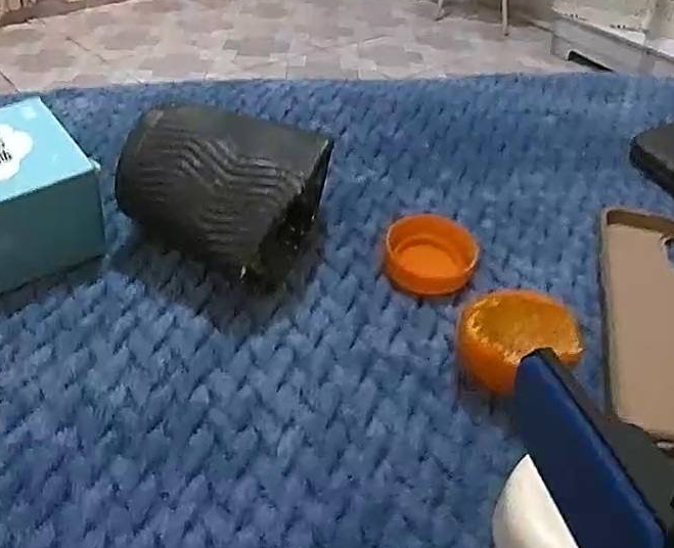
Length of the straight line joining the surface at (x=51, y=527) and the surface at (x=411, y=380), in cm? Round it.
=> Going straight from the surface at (x=51, y=527) to the surface at (x=411, y=380) covers 13 cm.
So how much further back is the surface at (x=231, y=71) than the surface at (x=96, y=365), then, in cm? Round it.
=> Depth-wise, the surface at (x=231, y=71) exceeds the surface at (x=96, y=365) by 151 cm.
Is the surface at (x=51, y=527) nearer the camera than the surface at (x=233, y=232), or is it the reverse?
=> Looking at the surface at (x=51, y=527) and the surface at (x=233, y=232), the camera sits closer to the surface at (x=51, y=527).
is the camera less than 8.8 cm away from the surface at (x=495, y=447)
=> No.
